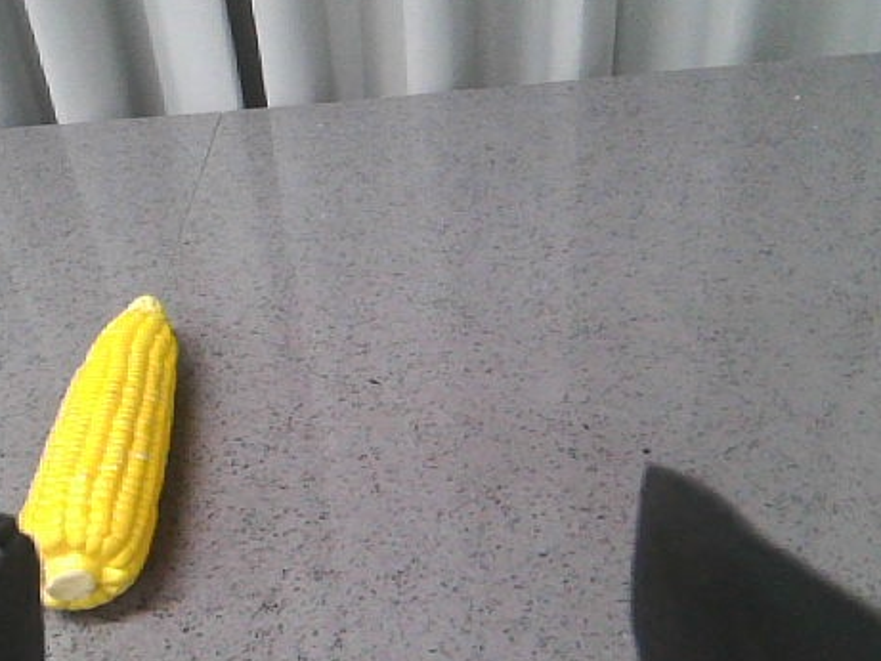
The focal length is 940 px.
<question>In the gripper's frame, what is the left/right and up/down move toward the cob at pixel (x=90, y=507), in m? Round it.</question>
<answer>Go 0.09m to the left and 0.11m down.</answer>
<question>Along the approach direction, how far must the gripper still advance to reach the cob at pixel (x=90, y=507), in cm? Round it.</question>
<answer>Looks like 20cm.</answer>
